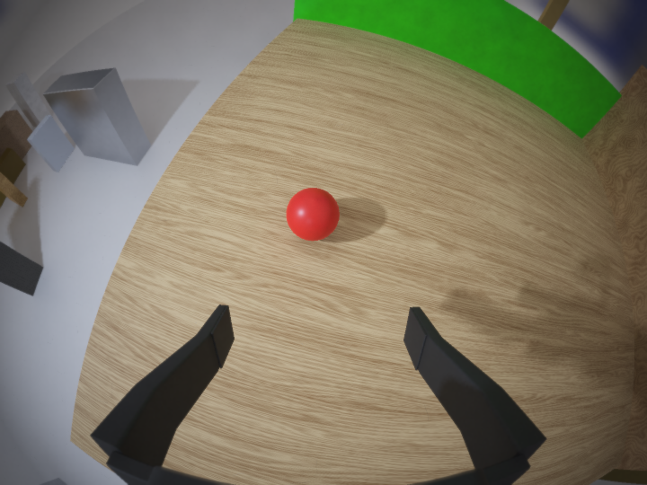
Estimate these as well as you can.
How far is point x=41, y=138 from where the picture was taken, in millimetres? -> 919 millimetres
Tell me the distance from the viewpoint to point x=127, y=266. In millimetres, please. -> 260 millimetres
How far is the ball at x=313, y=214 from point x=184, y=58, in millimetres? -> 2466 millimetres
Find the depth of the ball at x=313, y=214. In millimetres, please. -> 255 millimetres
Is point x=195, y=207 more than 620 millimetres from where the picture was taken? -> No
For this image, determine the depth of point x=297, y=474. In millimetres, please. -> 197 millimetres
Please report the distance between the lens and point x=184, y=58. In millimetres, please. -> 1731 millimetres
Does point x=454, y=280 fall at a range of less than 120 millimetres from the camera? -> No
